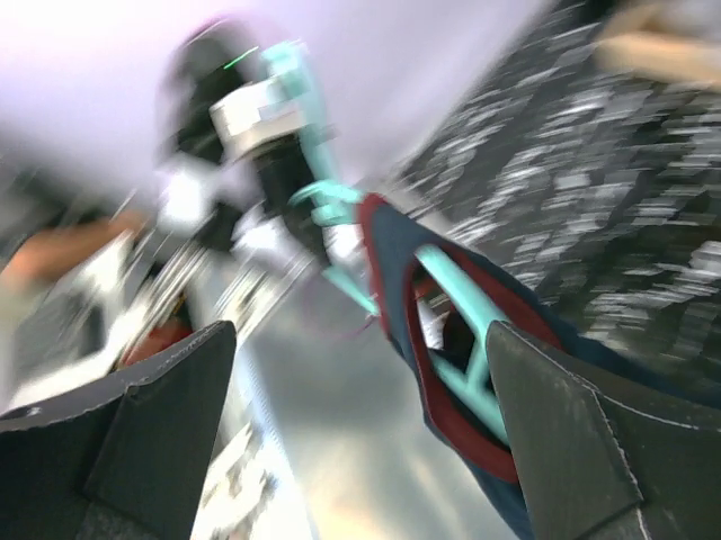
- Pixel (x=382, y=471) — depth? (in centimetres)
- around 66.4 centimetres
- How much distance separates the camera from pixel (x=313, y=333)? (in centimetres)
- around 88.5 centimetres
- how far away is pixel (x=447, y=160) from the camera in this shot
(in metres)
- around 0.828 metres
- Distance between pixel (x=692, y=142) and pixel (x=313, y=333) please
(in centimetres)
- around 67.9 centimetres
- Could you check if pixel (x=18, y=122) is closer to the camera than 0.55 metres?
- no
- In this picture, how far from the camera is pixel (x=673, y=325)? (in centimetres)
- around 49.4 centimetres
